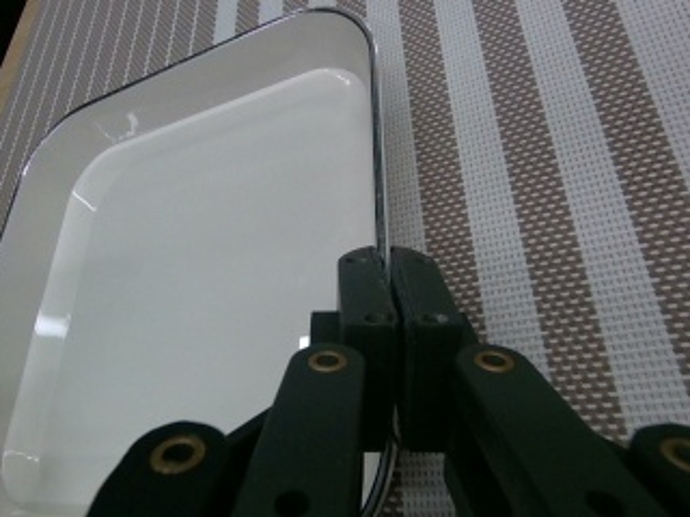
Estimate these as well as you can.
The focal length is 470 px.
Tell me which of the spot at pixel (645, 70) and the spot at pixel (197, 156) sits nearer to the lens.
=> the spot at pixel (645, 70)
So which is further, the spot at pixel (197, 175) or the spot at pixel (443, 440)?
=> the spot at pixel (197, 175)
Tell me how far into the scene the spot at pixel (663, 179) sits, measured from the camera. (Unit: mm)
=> 100 millimeters
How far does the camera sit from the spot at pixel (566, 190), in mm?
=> 109 millimeters
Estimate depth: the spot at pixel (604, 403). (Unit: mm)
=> 90 millimeters
